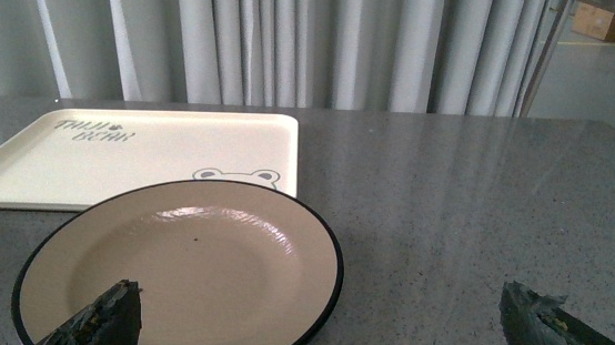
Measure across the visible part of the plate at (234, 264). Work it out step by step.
Real size ≈ 20.9 cm
Edge pixels: (15, 321), (340, 256)
Apparent size = √((340 − 15)² + (321 − 256)²) = 331 px
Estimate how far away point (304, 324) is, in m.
0.263
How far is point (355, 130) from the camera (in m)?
0.641
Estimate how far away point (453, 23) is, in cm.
64.3
